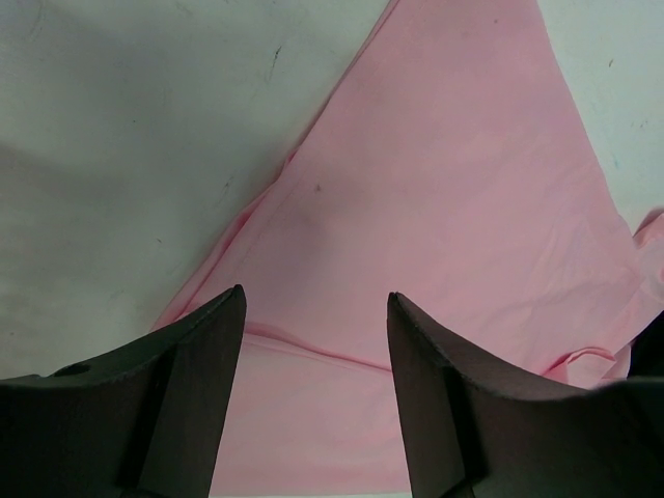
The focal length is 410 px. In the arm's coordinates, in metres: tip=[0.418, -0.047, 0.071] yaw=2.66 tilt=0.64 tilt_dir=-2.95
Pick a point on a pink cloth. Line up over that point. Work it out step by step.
Pink cloth: at (443, 184)
Where the gripper would land: (259, 239)
Offset right in the image: about 0.111 m
Offset up in the image: about 0.010 m
Image right, in the arm's axes = (cos(yaw), sin(yaw)) = (cos(2.66), sin(2.66)) = (-0.886, 0.463)
Image up, in the arm's axes = (-sin(yaw), cos(yaw)) = (-0.463, -0.886)
Move = offset right * image right + offset up * image up = 0.111 * (-0.886, 0.463) + 0.010 * (-0.463, -0.886) = (-0.103, 0.043) m
Target = tip + move = (0.418, -0.047) + (-0.103, 0.043) = (0.315, -0.004) m
Distance to move = sqrt((-0.103)^2 + 0.043^2) = 0.112 m
Lined up before the move (within 0.02 m)? 0.112 >= 0.02, so no
